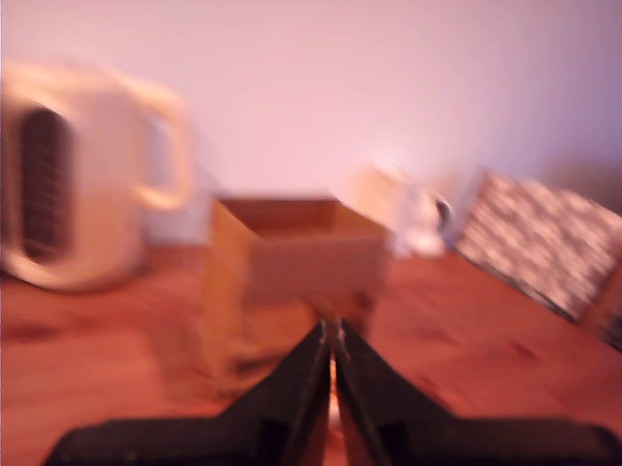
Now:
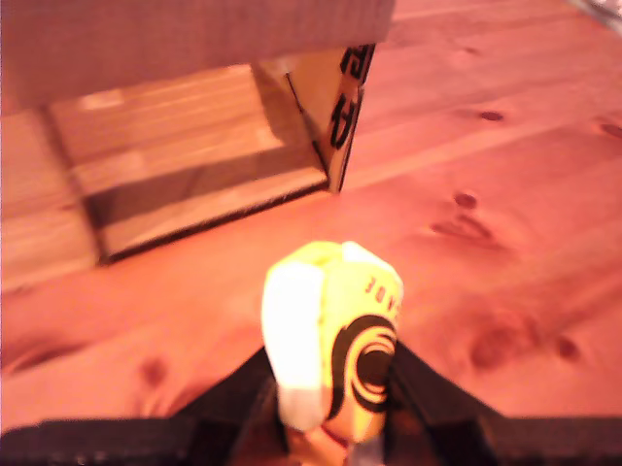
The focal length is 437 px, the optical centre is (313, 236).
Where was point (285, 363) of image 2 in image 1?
moved
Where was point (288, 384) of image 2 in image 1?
moved
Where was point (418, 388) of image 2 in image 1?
on the gripper
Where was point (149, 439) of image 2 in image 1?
on the gripper
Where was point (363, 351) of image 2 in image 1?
moved
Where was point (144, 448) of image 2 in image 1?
on the gripper
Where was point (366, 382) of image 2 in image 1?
moved
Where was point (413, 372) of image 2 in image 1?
on the gripper
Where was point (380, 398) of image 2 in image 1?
moved
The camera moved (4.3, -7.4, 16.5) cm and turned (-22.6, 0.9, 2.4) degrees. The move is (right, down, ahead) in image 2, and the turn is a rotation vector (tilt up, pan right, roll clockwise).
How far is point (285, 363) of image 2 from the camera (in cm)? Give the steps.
Same point in image 1: it moved, so can't triangulate
Depth ≈ 9.0 cm
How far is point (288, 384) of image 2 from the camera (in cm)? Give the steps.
Same point in image 1: it moved, so can't triangulate
Depth ≈ 8.9 cm
